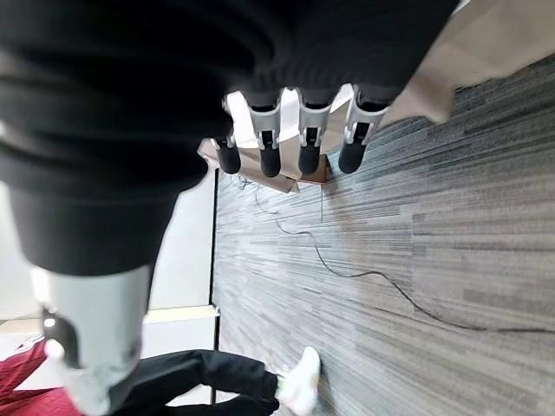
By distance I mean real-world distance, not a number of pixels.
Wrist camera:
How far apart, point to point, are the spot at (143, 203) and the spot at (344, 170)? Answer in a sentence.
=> The estimated distance from the spot at (344, 170) to the spot at (143, 203) is 15.0 cm.
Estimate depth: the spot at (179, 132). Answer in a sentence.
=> In camera coordinates, the spot at (179, 132) has a depth of 6.1 cm.
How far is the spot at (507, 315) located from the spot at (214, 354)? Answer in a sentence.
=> The straight-line distance between the spot at (507, 315) and the spot at (214, 354) is 72.6 cm.
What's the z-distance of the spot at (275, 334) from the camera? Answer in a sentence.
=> The camera is separated from the spot at (275, 334) by 143.3 cm.
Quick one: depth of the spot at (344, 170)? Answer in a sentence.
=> The distance from the camera to the spot at (344, 170) is 18.6 cm.
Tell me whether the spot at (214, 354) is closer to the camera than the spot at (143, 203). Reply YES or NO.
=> NO
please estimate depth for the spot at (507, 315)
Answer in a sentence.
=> The estimated depth of the spot at (507, 315) from the camera is 53.8 cm.
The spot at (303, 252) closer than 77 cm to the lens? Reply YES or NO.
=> NO
